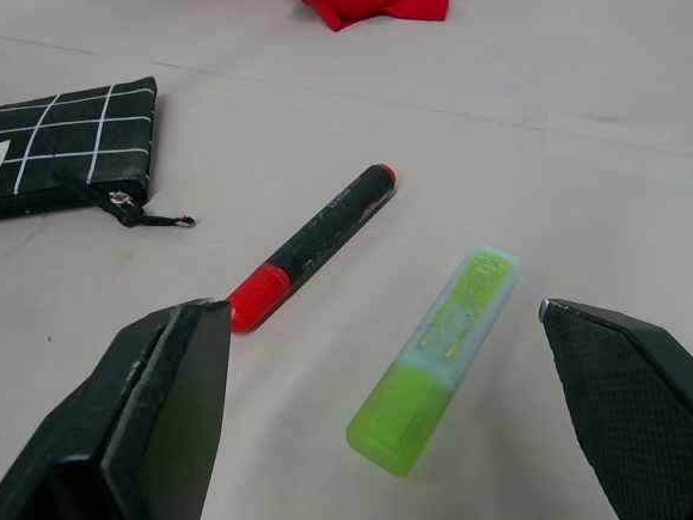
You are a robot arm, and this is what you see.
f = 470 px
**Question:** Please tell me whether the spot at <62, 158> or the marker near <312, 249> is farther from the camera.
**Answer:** spot at <62, 158>

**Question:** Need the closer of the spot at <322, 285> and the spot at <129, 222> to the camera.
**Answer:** spot at <322, 285>

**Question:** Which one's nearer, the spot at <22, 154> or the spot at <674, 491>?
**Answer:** spot at <674, 491>

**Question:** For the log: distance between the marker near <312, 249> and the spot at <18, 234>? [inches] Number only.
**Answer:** 7

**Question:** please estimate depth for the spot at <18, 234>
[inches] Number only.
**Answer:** 10

